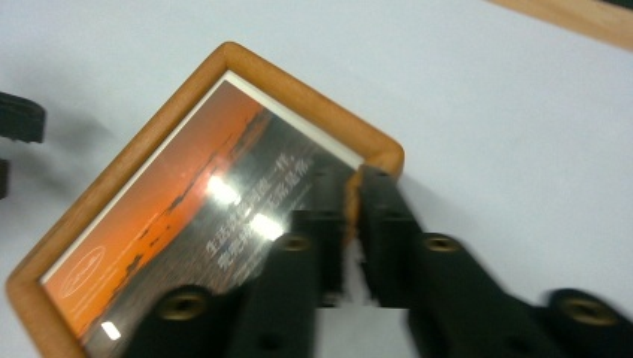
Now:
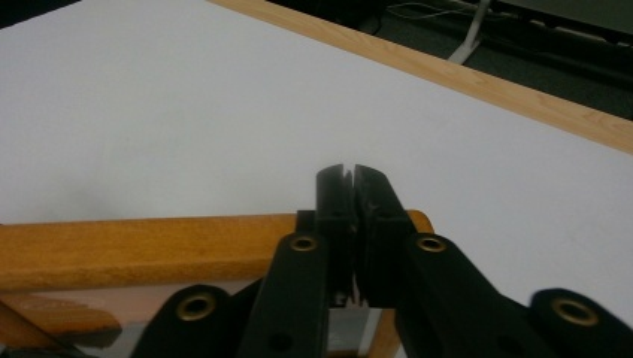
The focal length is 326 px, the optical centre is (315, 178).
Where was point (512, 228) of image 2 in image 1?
out of view
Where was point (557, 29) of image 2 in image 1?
out of view
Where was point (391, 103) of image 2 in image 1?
[534, 74]
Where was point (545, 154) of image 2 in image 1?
out of view
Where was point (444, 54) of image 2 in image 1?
out of view
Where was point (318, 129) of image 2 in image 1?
[430, 113]
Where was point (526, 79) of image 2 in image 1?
out of view
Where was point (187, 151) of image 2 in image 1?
hidden
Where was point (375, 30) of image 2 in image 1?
out of view
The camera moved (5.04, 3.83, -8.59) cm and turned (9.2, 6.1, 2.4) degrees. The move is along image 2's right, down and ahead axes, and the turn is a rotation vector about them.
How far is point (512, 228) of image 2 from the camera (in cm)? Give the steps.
Match in image 1: out of view, so can't triangulate
Depth ≈ 25.2 cm
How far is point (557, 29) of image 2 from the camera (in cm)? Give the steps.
Match in image 1: out of view, so can't triangulate
Depth ≈ 169.2 cm
